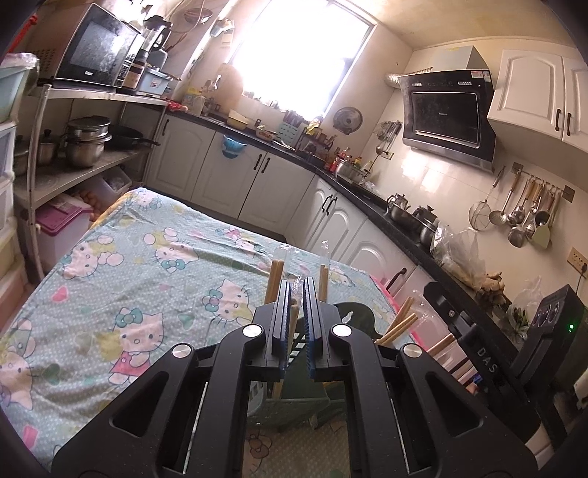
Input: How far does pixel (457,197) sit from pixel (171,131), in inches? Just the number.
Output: 77
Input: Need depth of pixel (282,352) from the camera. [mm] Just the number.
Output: 69
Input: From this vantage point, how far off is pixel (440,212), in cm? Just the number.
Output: 120
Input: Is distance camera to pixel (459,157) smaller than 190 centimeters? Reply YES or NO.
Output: YES
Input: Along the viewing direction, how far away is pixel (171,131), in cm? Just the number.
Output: 133
